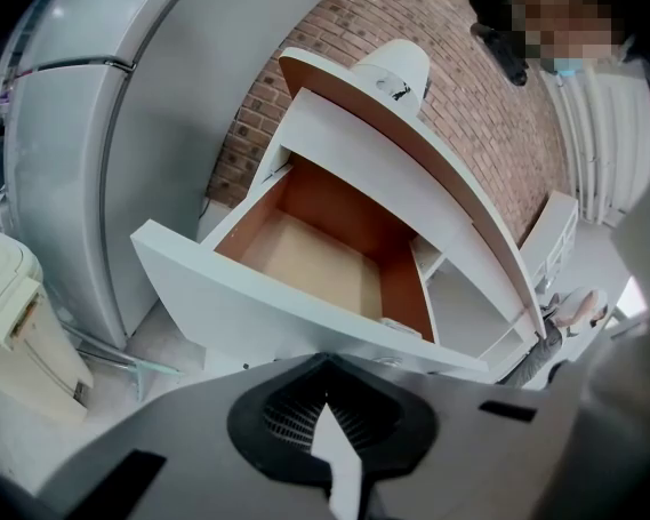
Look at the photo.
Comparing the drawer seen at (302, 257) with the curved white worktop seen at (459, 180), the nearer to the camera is the curved white worktop.
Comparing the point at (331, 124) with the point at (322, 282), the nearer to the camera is the point at (331, 124).
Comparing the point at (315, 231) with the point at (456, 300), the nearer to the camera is the point at (315, 231).
